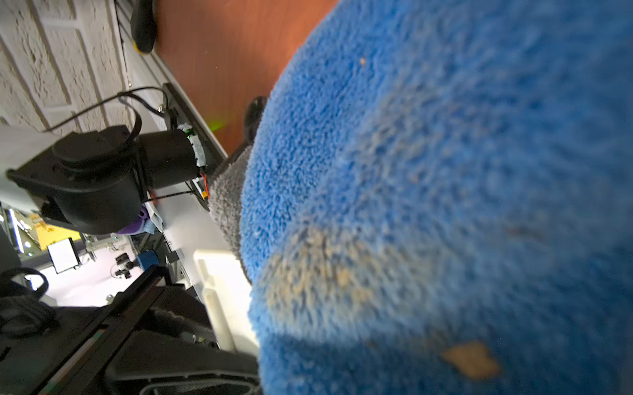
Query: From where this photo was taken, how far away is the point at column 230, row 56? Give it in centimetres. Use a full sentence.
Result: From the lens, the point at column 230, row 56 is about 18.9 centimetres away.
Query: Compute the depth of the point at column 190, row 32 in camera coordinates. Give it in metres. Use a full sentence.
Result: The point at column 190, row 32 lies at roughly 0.225 metres from the camera.
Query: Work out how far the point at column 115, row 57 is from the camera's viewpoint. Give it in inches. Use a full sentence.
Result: In camera coordinates, the point at column 115, row 57 has a depth of 17.4 inches.
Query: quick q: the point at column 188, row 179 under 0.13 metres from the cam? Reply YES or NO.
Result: NO
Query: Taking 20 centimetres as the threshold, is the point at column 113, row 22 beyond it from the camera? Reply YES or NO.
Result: YES
